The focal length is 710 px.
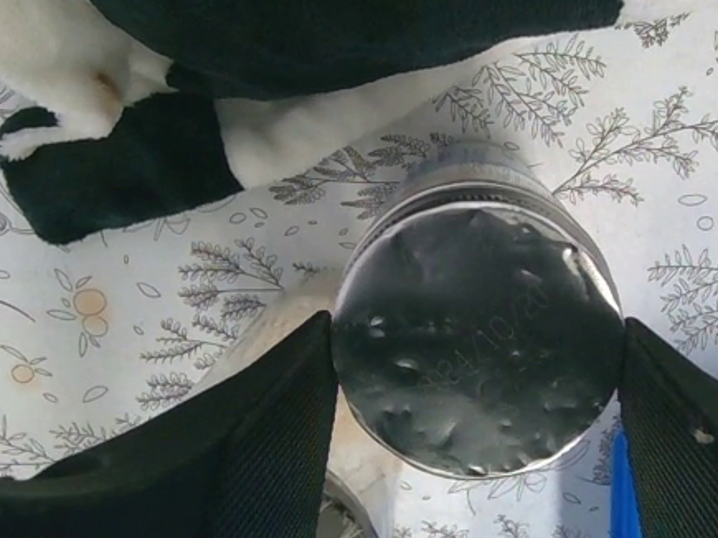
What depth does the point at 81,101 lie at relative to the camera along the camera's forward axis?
23.2cm

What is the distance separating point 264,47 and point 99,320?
0.539 feet

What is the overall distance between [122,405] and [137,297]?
0.05 metres

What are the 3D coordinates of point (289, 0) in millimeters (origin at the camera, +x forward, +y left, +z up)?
(156, 15, 58)

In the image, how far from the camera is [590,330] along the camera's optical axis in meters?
0.12

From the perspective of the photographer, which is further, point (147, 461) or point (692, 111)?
point (692, 111)

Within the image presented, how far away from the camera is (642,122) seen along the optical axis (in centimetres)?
25.9

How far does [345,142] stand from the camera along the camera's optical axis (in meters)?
0.26

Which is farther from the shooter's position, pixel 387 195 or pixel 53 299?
pixel 53 299

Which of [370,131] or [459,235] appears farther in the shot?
[370,131]

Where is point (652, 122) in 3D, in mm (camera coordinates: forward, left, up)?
(258, -113, 57)

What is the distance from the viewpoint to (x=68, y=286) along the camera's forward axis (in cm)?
30.6

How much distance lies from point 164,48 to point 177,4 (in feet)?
0.15

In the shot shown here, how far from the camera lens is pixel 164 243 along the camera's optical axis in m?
0.30

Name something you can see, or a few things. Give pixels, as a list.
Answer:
- clear grey-lidded jar [477, 329]

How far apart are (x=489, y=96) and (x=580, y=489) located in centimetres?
17.1

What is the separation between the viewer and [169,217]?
294mm

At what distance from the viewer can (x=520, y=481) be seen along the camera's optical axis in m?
0.30
